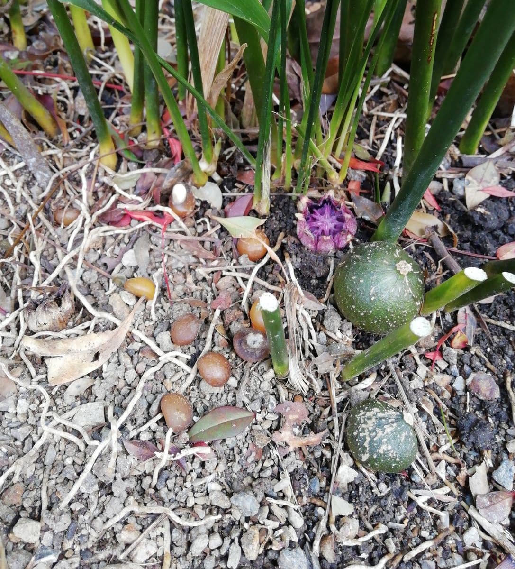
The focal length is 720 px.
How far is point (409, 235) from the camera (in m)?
0.29
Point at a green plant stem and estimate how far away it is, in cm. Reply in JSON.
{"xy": [386, 347], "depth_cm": 22.8}
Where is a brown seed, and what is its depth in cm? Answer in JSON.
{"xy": [176, 411], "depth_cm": 25.2}
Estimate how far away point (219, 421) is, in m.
0.25
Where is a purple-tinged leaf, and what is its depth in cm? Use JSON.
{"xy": [221, 424], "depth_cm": 25.3}
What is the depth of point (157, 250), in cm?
29.1
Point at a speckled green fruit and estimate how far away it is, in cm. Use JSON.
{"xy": [378, 287], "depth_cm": 25.0}
